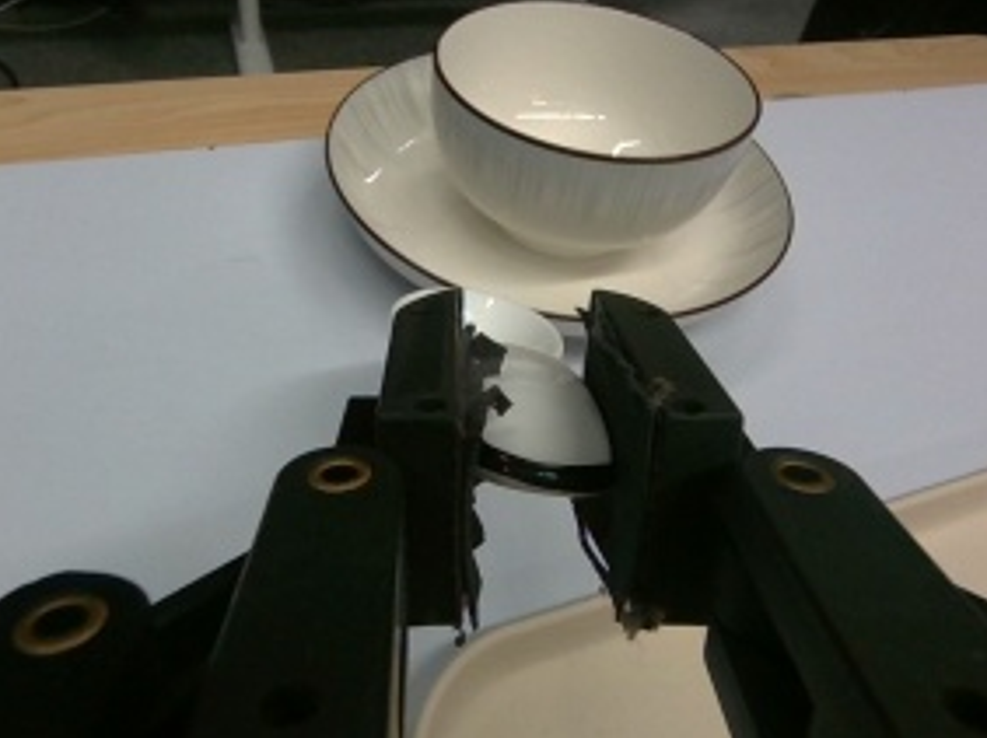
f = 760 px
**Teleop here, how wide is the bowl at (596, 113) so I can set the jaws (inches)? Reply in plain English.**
The bowl at (596, 113) has a width of 3.9 inches.

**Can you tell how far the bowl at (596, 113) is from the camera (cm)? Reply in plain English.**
Seen from the camera, the bowl at (596, 113) lies at a depth of 31.1 centimeters.

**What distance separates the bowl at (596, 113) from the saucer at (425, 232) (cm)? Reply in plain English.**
A string stretched from the bowl at (596, 113) to the saucer at (425, 232) would measure 8.8 centimeters.

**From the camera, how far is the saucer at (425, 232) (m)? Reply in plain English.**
From where the picture was taken, the saucer at (425, 232) is about 0.295 meters away.

